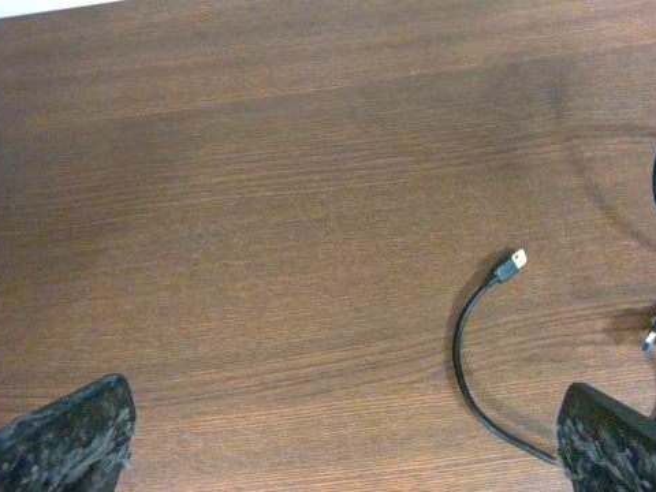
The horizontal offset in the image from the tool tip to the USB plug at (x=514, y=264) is 13 cm right.
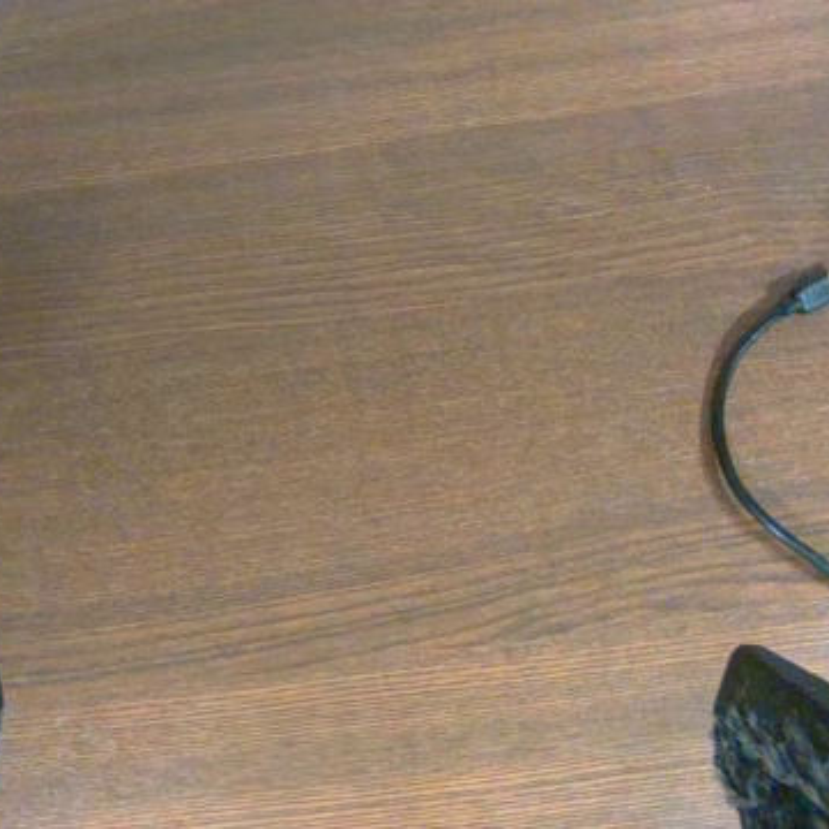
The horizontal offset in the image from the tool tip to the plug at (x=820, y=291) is 22 cm right.
